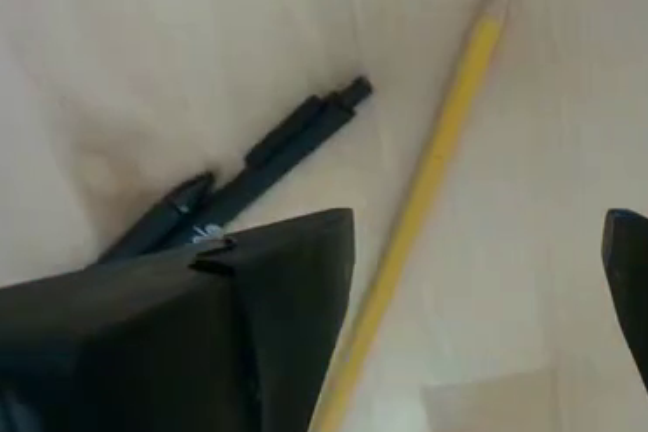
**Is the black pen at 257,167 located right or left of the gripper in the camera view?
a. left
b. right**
a

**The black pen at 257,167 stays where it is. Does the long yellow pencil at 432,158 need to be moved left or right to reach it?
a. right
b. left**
b

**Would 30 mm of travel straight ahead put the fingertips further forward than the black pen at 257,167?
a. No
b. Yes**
a

